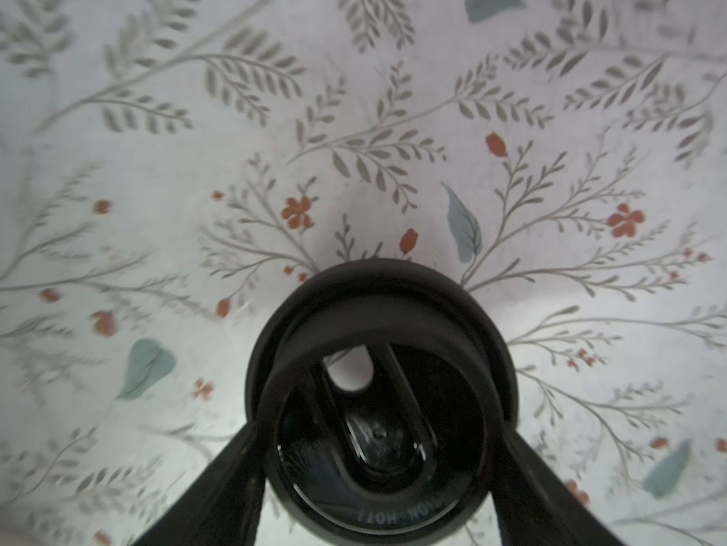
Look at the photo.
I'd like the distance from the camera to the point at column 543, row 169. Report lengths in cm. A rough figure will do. 12
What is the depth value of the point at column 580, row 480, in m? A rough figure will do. 0.15
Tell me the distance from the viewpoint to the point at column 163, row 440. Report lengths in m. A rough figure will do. 0.15
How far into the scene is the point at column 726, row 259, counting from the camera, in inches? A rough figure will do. 5
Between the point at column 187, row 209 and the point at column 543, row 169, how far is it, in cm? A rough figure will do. 15
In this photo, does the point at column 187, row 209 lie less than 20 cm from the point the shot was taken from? yep
